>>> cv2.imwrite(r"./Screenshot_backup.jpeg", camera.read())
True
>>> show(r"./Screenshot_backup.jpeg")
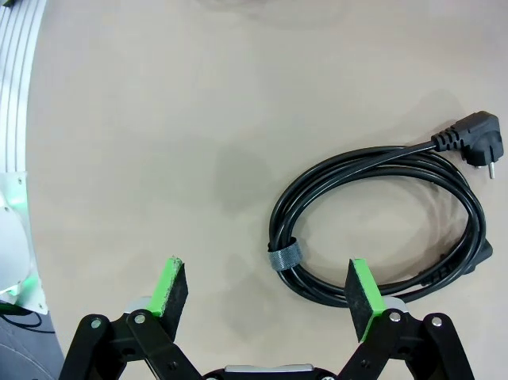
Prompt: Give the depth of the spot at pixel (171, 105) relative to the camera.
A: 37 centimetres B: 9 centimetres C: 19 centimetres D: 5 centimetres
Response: C

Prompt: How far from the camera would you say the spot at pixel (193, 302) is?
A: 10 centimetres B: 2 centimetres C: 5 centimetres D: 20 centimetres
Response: D

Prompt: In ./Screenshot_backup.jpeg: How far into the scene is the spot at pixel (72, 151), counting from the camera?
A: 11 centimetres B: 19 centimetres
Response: B

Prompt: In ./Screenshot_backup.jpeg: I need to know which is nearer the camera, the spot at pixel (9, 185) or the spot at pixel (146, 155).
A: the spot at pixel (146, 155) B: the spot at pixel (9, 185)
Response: A

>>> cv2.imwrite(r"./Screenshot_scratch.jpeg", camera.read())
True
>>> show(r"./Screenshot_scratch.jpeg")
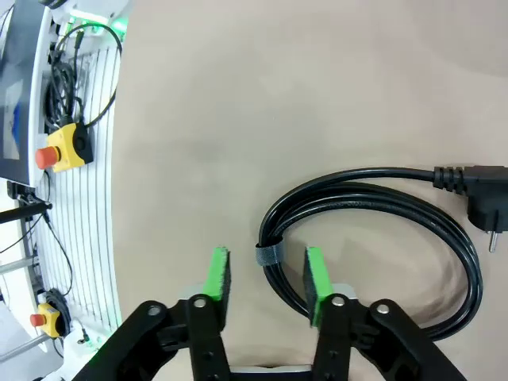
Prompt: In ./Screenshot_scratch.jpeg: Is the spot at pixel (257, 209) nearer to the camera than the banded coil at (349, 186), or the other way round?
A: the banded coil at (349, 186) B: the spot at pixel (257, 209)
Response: A

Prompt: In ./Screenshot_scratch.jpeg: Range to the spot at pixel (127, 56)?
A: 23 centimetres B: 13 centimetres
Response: A

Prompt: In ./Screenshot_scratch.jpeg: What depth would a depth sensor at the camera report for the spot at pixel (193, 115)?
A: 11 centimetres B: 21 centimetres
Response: B

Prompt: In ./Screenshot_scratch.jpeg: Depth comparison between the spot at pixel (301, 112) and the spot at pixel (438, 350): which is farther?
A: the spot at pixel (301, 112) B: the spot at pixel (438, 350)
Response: A

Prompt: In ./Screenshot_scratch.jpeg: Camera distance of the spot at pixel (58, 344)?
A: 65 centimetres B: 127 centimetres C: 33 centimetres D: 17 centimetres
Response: A

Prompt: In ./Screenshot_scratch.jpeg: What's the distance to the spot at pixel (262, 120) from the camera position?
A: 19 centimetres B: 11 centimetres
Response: A

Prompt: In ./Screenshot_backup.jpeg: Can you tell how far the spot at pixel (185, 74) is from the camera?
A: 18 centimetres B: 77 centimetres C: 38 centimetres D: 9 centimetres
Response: A

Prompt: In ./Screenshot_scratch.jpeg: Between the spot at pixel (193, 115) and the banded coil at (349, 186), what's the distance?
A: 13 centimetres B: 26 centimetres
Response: A

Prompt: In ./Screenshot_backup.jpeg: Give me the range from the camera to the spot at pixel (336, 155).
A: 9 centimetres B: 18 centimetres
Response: B

